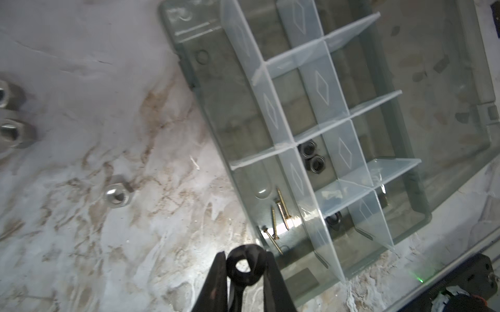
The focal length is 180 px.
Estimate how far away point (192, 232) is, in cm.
20.9
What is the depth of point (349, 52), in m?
0.225
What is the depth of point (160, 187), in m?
0.200
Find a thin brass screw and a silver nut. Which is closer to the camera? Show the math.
Thin brass screw: at (264, 229), depth ≈ 22.4 cm
Silver nut: at (118, 193), depth ≈ 18.3 cm
Comparison: 18.3 < 22.4
Closer to the camera: silver nut
